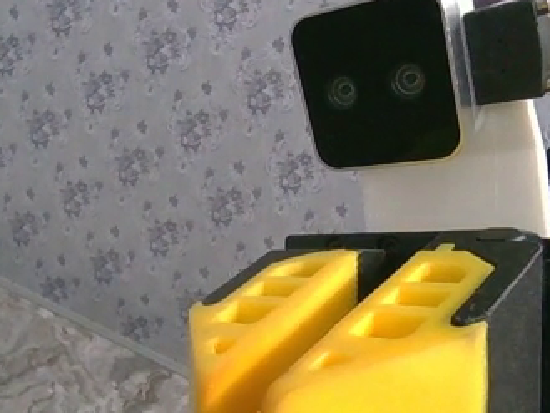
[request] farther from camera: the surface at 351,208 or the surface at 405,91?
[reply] Of the surface at 351,208 and the surface at 405,91, the camera is farther from the surface at 351,208.
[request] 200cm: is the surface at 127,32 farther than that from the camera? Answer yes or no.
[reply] No.
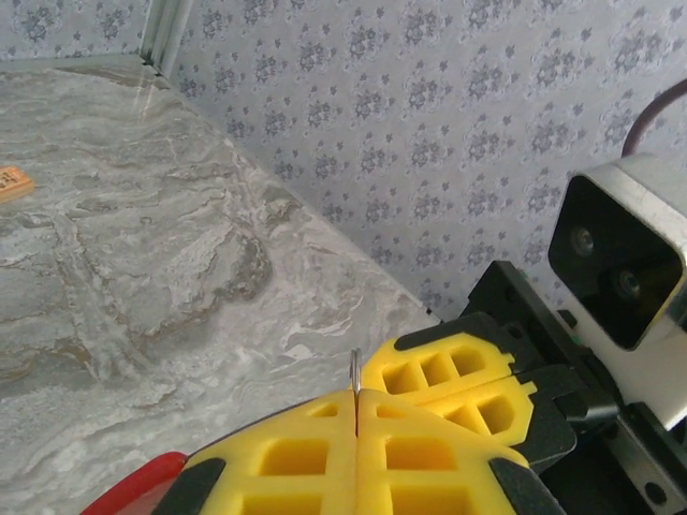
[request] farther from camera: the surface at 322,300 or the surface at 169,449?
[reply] Of the surface at 322,300 and the surface at 169,449, the camera is farther from the surface at 322,300.
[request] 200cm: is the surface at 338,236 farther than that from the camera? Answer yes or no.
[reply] No.
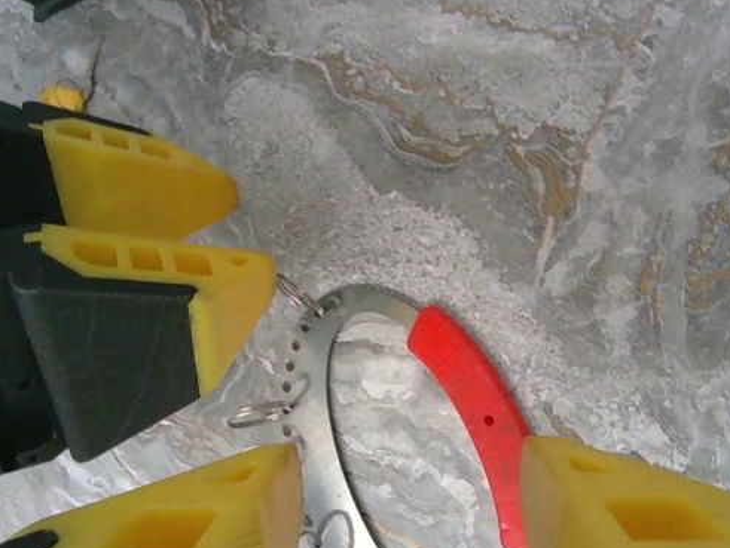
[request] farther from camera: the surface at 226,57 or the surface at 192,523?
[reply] Of the surface at 226,57 and the surface at 192,523, the camera is farther from the surface at 226,57.
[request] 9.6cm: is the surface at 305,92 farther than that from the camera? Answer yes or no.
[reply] Yes.
